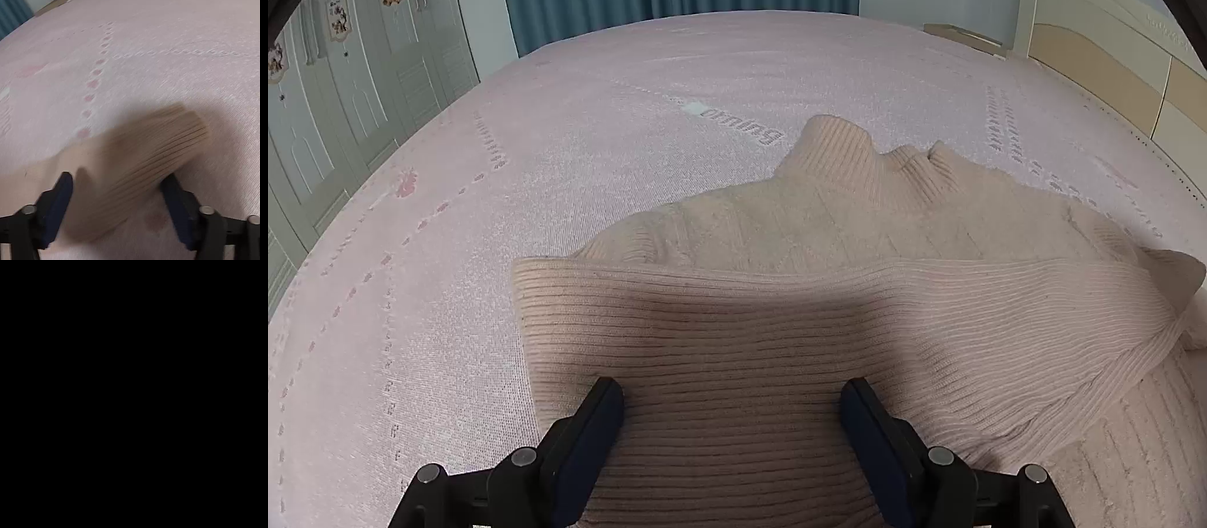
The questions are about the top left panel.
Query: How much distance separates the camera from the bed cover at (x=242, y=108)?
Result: 11.8 cm
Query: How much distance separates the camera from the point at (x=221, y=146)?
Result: 10.8 cm
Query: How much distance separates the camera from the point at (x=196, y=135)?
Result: 10.8 cm
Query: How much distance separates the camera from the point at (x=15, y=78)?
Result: 28.5 cm
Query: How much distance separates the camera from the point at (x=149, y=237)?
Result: 8.9 cm
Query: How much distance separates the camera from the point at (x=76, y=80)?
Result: 20.1 cm
